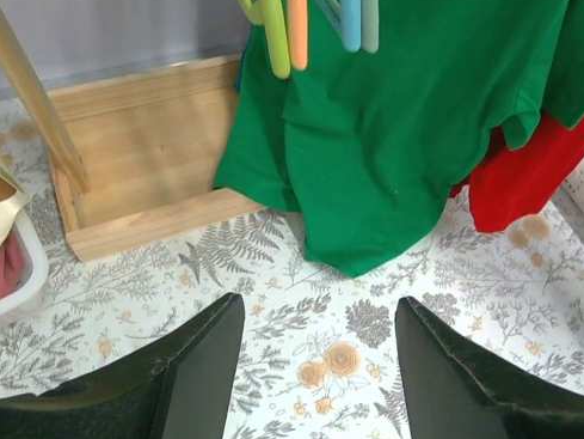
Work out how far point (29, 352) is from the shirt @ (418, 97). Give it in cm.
51.2 cm
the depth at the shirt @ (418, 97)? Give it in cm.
49.9 cm
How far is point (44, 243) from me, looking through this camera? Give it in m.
0.594 m
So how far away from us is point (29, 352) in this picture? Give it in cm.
52.6 cm
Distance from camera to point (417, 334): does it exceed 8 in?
No
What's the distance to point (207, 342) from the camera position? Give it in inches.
4.2 in
